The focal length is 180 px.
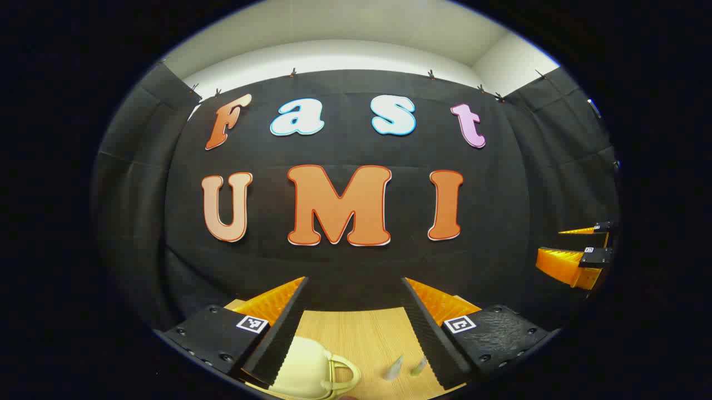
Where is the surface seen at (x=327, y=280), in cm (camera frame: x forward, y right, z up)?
(65.6, -11.6, -35.8)

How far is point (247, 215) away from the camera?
0.626 metres

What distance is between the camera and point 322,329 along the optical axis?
0.540 m

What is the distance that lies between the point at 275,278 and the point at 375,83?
110.0 centimetres

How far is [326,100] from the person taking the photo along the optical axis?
0.651m

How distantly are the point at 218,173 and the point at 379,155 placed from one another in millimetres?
722

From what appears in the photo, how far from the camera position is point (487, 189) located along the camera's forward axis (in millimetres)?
667

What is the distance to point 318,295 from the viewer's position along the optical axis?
0.655 meters

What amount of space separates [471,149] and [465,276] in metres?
0.670

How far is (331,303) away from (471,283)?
2.126ft

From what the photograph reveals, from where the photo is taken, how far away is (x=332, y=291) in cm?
65.8

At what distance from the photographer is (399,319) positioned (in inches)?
23.73

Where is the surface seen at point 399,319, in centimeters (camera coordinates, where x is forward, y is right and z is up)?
(60.3, 19.1, -57.1)

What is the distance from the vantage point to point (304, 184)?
2.111 ft

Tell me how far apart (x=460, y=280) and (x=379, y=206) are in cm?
55.1

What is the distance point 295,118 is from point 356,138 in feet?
0.940

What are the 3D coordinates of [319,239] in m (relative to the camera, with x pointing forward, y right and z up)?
(0.647, -0.136, -0.155)

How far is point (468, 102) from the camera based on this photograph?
683 millimetres
